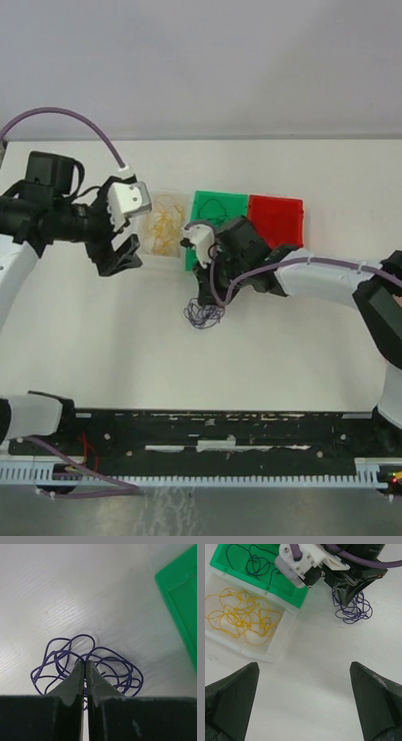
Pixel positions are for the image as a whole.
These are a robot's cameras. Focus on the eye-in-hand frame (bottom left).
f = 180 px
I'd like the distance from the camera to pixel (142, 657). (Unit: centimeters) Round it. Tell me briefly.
The distance from the camera to pixel (142, 657) is 17 centimeters.
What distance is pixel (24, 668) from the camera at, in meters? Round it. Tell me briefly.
From where the picture was taken, pixel (24, 668) is about 0.21 meters away.
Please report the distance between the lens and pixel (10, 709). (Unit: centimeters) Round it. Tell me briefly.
In this image, the depth of pixel (10, 709) is roughly 3 centimeters.
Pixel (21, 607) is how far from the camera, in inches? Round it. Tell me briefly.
The z-distance from the camera to pixel (21, 607) is 8 inches.
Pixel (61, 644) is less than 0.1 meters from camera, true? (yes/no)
No
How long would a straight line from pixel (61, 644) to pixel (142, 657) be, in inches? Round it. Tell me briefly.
The estimated distance from pixel (142, 657) to pixel (61, 644) is 3 inches.
